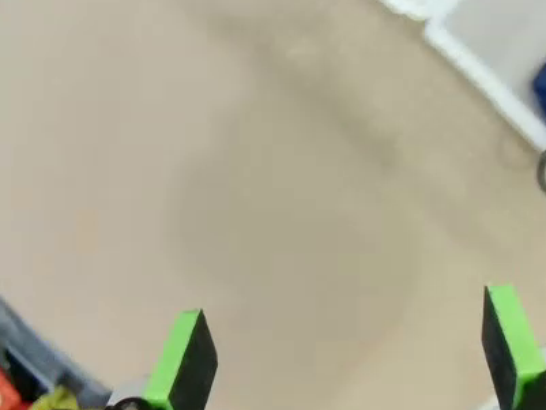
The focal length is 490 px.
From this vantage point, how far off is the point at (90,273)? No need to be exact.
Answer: 17 in.
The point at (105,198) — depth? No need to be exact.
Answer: 16 in.
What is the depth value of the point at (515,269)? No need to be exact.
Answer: 16 in.
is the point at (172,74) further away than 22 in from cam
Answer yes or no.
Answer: No.
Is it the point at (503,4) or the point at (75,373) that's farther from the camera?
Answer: The point at (75,373).
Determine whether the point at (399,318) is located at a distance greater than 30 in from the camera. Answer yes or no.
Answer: No.
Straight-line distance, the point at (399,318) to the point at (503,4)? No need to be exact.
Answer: 11 in.
